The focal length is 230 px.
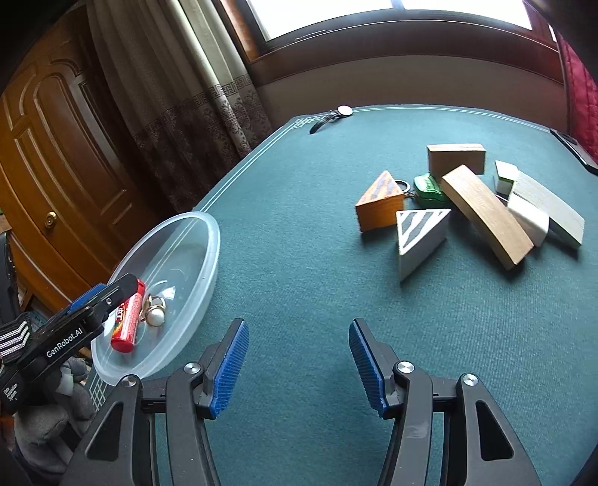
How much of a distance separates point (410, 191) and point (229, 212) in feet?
0.746

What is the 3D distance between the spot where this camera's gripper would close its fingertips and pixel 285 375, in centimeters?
4.0

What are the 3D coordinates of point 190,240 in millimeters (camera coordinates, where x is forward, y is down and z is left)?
(289, -30, 151)

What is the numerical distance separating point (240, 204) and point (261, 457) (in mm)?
289

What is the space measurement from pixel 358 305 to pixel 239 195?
0.822 ft

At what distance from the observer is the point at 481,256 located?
135 millimetres

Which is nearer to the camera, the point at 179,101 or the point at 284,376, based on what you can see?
the point at 284,376

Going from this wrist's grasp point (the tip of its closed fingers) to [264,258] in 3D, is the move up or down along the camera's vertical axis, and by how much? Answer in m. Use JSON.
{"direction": "up", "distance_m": 0.040}

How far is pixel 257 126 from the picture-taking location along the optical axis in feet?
2.464

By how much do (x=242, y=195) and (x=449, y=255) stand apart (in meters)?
0.278

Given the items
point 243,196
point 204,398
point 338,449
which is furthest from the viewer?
point 243,196

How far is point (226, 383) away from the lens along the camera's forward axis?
3.17 inches

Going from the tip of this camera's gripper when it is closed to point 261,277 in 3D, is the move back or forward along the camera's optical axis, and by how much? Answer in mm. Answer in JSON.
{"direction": "forward", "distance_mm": 71}

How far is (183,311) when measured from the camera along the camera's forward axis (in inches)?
6.08

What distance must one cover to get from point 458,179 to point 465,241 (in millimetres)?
51

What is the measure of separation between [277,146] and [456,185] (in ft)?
1.187

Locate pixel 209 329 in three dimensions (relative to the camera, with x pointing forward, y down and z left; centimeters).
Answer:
(18.2, 5.8, 7.9)

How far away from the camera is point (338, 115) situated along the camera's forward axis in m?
0.408

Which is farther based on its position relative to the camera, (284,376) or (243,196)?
(243,196)

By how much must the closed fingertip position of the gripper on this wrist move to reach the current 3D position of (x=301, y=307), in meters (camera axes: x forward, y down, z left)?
(0.038, -0.004, 0.001)

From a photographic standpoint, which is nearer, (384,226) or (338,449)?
(338,449)

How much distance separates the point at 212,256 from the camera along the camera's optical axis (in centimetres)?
18.6

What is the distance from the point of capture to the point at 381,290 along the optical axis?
0.153 m

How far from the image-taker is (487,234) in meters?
0.127

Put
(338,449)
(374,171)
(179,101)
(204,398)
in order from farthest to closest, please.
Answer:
1. (179,101)
2. (374,171)
3. (338,449)
4. (204,398)

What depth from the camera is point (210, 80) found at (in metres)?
0.550

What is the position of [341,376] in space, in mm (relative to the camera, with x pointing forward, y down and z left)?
(126, 69, -25)
